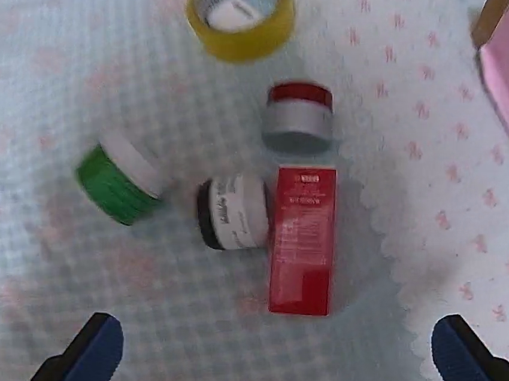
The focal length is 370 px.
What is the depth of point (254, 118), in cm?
30.4
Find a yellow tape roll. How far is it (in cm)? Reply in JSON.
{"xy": [261, 39], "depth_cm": 29.2}
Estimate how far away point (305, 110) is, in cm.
26.2
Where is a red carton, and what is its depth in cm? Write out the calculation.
Position in the image: (305, 204)
Endpoints: (299, 315), (307, 166)
Apparent size = sqrt((307 - 299)**2 + (315 - 166)**2) = 149 px
Physical size ~ 10.3 cm
Depth = focal length * physical size / apparent size = 370 * 10.3 / 149 = 25.6 cm
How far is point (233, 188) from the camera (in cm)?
25.6
